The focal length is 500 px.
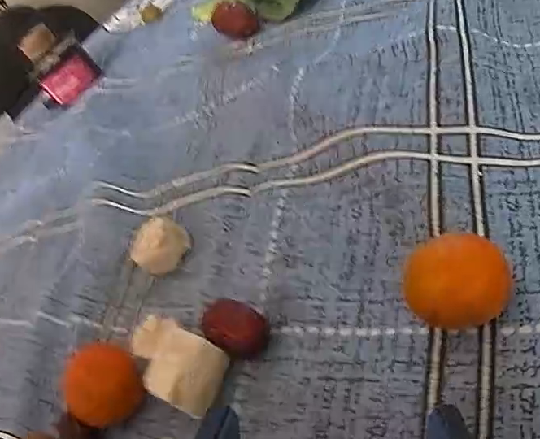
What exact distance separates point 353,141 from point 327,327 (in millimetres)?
83

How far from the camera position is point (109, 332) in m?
0.224

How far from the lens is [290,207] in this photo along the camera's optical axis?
0.210 metres

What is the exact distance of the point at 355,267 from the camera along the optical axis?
17.6 cm

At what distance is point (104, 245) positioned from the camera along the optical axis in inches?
10.54

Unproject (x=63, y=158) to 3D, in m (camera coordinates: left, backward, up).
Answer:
(0.173, -0.394, 0.055)

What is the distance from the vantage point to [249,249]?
20.8 centimetres

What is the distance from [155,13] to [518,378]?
53.0 cm

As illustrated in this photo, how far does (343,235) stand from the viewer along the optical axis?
0.187 metres

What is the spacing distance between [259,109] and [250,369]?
14.9 centimetres

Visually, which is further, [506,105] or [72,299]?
[72,299]

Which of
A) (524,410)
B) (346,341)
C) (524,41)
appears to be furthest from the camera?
(524,41)

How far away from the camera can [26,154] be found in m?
0.460

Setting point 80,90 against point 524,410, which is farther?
point 80,90

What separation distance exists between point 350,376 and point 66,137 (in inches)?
14.35

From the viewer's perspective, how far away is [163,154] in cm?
30.0

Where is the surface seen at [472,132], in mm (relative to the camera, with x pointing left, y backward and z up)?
(-78, -185, 37)

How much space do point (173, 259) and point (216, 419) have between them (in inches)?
5.16

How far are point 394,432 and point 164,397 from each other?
7.5 centimetres

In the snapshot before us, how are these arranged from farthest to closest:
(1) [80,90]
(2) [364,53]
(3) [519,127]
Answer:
1. (1) [80,90]
2. (2) [364,53]
3. (3) [519,127]

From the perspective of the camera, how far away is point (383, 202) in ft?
0.609

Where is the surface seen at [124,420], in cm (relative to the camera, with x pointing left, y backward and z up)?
(6.1, -18.4, -7.8)

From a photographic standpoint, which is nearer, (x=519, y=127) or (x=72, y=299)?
(x=519, y=127)
